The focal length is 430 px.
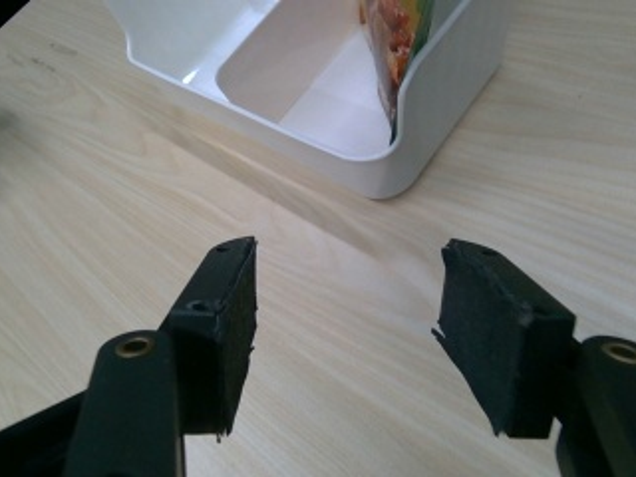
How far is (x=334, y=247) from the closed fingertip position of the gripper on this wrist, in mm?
129

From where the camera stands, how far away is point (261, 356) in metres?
0.226

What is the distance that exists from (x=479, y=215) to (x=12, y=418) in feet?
0.962

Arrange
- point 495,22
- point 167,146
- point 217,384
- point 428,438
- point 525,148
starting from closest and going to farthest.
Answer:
point 217,384, point 428,438, point 495,22, point 525,148, point 167,146

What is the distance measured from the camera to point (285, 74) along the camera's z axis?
27.6 cm

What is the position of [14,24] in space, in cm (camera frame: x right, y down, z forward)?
(-35.4, -25.0, 49.2)

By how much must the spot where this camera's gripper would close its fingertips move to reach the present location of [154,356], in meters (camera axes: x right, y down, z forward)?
(-0.031, 0.011, -0.048)

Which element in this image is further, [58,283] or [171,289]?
[58,283]

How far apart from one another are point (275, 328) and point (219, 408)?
15.8 cm

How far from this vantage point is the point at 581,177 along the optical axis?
22.0cm

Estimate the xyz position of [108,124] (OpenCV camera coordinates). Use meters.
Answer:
(-0.175, -0.095, 0.355)

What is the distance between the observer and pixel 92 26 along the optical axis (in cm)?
43.6

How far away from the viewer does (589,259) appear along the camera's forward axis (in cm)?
20.2

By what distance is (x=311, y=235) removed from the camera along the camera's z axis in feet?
0.819

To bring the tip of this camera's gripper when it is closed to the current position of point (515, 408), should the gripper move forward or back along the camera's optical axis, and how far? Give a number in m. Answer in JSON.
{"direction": "back", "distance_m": 0.038}

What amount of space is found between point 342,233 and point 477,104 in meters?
0.112

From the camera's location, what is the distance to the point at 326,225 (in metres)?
0.250

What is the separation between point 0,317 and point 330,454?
0.820ft

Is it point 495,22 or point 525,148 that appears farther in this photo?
point 525,148

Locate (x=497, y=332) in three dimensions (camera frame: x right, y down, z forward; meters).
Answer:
(0.032, 0.017, 0.078)

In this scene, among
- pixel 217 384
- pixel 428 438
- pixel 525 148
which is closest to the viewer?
pixel 217 384

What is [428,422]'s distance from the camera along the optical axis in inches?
7.50

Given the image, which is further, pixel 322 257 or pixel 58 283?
pixel 58 283

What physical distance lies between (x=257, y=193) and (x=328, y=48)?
0.114 metres

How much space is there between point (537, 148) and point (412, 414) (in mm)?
154

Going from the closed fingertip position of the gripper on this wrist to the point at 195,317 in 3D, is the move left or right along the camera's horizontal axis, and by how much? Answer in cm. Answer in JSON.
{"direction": "left", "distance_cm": 2.6}

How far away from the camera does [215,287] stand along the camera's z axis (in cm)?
8.0
